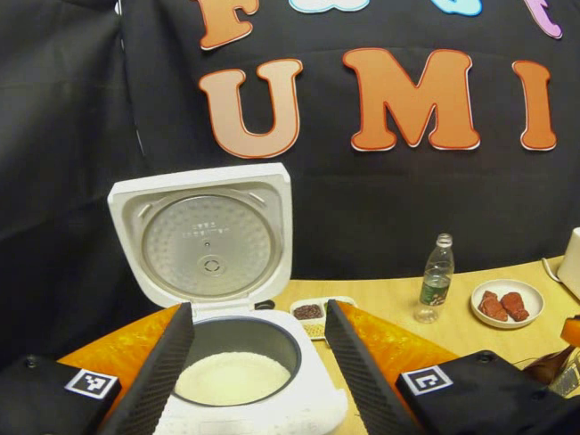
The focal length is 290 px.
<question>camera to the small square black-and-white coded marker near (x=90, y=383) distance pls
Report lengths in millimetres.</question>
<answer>56 millimetres.</answer>
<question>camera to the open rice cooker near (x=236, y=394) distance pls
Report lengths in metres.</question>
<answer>0.37 metres.</answer>
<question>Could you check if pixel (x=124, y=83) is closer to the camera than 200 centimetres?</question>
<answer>Yes.</answer>
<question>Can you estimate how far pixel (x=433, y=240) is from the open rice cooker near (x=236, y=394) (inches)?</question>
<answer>27 inches.</answer>
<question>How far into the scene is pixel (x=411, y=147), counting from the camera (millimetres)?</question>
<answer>700 millimetres.</answer>
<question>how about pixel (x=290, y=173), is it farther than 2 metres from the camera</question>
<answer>No.</answer>
